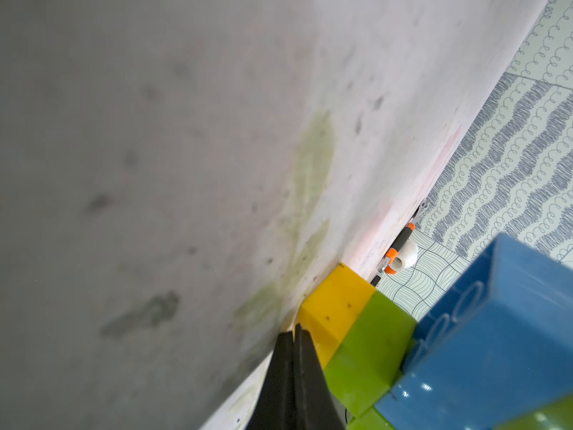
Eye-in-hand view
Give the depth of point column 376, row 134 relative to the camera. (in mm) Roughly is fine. 64
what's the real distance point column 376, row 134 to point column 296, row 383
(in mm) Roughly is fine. 71
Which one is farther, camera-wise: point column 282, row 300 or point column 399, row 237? point column 399, row 237
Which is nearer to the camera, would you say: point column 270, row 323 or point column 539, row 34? point column 270, row 323
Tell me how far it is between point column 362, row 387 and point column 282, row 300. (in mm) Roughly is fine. 49
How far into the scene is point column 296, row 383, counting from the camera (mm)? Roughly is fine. 72
